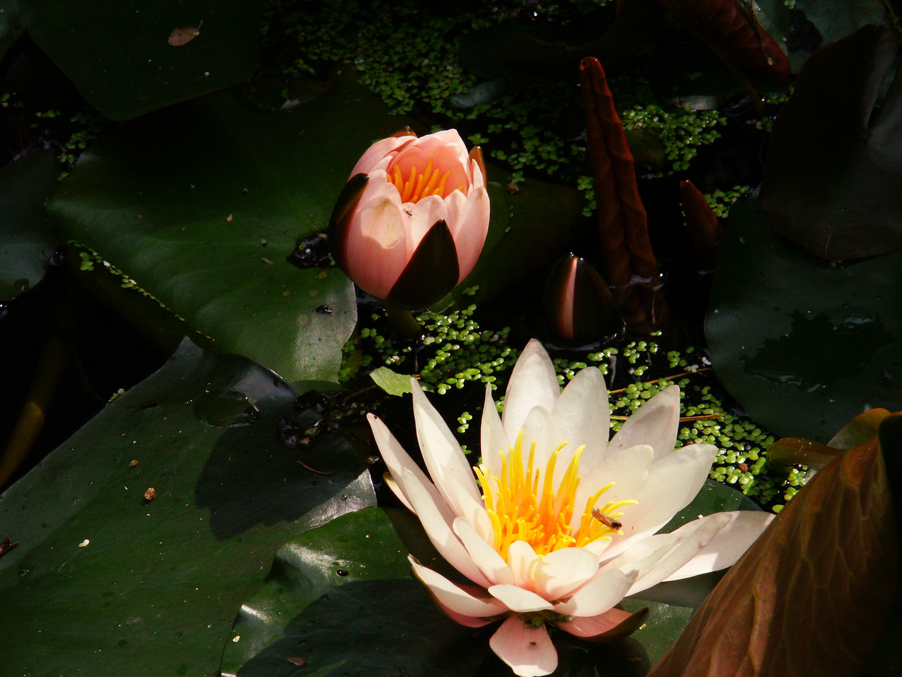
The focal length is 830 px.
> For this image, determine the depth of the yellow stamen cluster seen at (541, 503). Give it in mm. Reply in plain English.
Depth: 227 mm.
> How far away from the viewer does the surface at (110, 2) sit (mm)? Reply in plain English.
Estimated at 340 mm.
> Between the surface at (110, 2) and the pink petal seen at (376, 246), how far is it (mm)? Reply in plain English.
I get 178 mm.
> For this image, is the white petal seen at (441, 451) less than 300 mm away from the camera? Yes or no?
yes
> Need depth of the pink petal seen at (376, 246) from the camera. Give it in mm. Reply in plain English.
Looks like 261 mm.
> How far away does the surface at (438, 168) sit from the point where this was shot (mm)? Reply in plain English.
I'd say 278 mm.
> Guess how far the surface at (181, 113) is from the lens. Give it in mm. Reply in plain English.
Approximately 355 mm.
